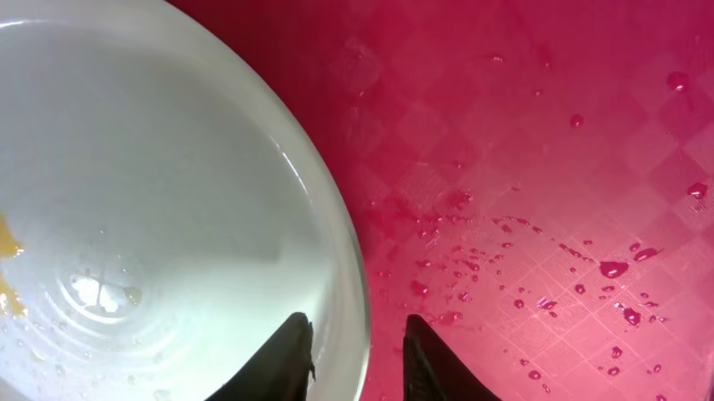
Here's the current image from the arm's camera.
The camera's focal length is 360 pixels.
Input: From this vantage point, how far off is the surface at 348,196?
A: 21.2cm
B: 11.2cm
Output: B
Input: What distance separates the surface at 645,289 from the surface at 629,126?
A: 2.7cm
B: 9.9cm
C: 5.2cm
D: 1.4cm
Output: C
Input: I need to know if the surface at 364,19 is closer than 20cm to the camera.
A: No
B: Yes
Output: B
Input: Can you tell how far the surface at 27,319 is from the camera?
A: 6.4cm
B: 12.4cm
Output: B
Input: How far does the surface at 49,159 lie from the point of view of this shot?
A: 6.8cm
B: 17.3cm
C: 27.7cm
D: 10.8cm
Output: D
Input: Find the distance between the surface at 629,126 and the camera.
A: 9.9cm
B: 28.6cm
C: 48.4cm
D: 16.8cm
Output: A
